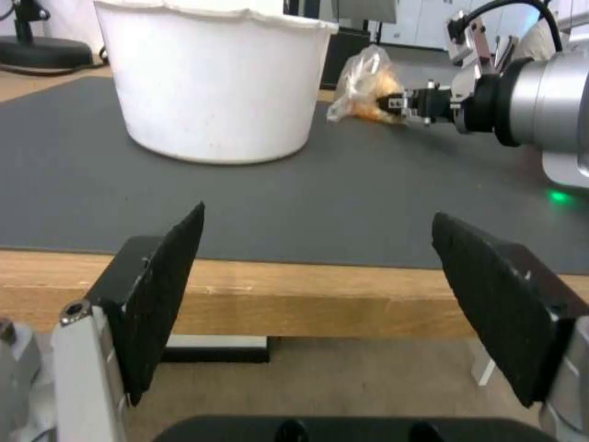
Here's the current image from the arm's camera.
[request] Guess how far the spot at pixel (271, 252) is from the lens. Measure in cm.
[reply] Somewhere near 17.5 centimetres.
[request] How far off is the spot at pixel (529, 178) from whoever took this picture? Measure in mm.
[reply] It's 321 millimetres away.
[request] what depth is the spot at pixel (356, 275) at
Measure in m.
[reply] Its depth is about 0.170 metres.
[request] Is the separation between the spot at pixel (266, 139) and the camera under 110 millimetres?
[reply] nope
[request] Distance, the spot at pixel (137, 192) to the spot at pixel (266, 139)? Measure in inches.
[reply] Approximately 4.2 inches.
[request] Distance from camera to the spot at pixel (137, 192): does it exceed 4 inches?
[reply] yep
